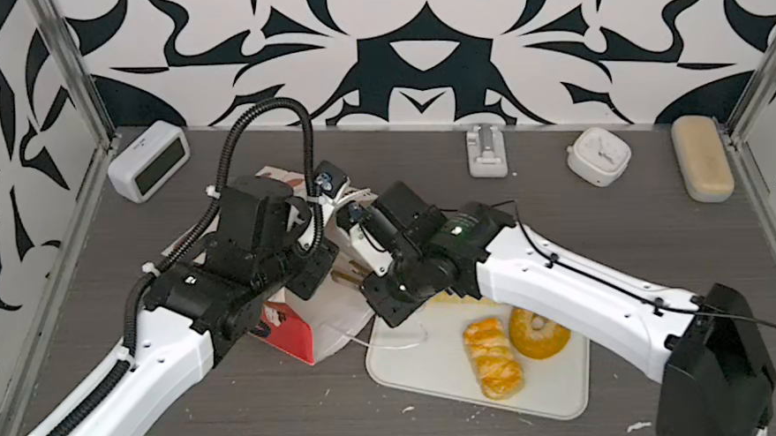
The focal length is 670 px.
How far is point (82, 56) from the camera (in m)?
1.150
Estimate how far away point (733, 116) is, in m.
1.252
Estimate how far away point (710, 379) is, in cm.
48.1
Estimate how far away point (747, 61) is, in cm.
115.9
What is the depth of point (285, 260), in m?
0.676
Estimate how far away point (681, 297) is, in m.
0.525
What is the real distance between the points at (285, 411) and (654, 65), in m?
0.846
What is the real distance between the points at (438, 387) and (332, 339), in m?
0.165
